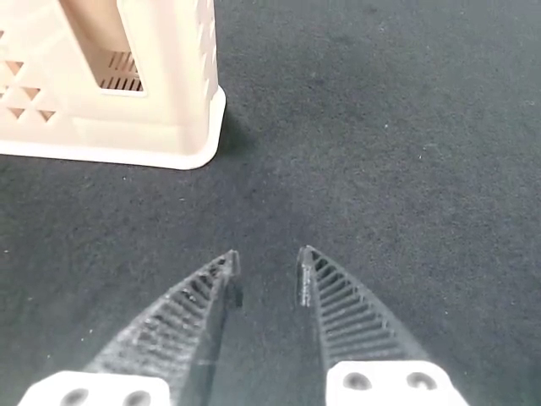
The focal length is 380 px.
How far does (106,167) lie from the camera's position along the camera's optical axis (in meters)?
0.219

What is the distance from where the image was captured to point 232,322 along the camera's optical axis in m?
0.182

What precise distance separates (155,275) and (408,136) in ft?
0.541

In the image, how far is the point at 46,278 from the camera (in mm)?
190

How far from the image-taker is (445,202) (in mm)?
213

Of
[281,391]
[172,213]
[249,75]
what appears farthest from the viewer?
[249,75]

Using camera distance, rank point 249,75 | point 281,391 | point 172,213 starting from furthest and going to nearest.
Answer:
point 249,75 → point 172,213 → point 281,391

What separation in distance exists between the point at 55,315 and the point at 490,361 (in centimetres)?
20.4

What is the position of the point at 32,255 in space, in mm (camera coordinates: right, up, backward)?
(-118, -30, -195)

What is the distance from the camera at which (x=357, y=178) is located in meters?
0.219

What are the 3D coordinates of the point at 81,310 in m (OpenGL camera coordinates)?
(-0.087, -0.054, -0.183)

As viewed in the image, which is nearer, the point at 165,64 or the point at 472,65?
the point at 165,64

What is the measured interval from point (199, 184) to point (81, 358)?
10.0 centimetres

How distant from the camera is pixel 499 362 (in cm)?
17.7

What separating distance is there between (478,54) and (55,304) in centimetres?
30.0

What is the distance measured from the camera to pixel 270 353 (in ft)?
0.580

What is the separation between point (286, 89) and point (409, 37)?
0.327 feet

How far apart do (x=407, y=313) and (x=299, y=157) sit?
0.330ft

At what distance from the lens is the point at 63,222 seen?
0.666 feet

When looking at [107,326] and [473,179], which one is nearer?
[107,326]

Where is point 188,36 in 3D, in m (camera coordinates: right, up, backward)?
(-0.033, 0.069, -0.167)

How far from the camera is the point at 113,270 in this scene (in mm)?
192
